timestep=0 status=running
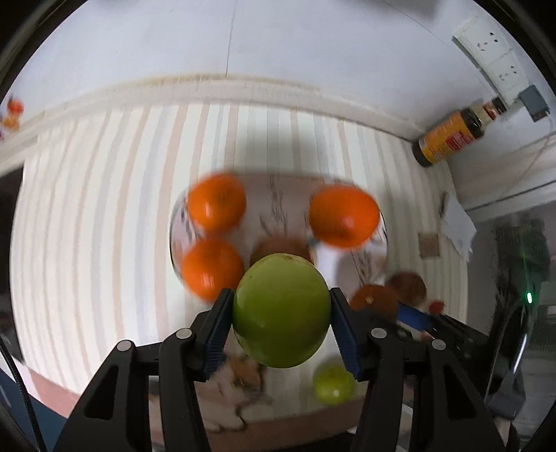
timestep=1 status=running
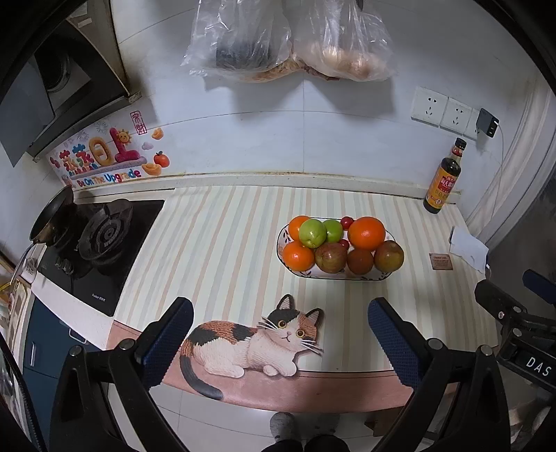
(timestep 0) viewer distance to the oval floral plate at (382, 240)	0.274 m.
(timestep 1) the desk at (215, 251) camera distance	0.491 m.
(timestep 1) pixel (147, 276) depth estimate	0.456 m.
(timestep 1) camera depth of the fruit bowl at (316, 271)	0.431 m.
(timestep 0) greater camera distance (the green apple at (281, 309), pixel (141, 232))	Pixel (141, 232).
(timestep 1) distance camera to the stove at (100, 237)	0.514 m.
